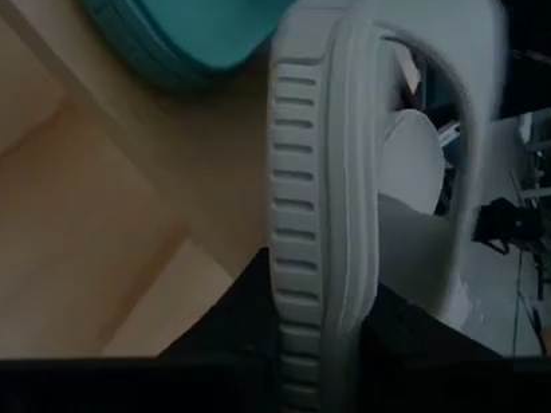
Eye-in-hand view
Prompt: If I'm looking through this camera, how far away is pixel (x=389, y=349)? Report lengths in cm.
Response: 6.1 cm

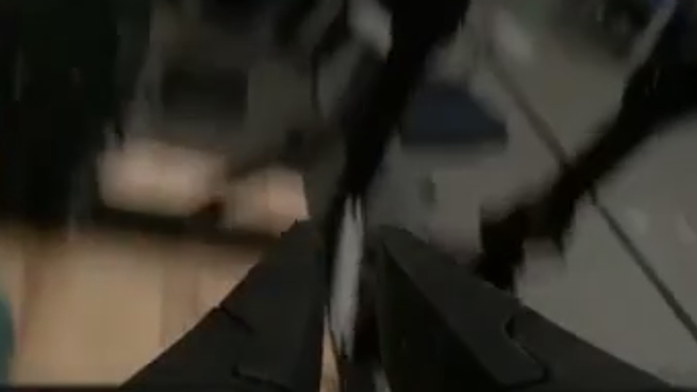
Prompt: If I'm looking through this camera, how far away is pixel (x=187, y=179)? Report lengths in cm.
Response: 94.7 cm

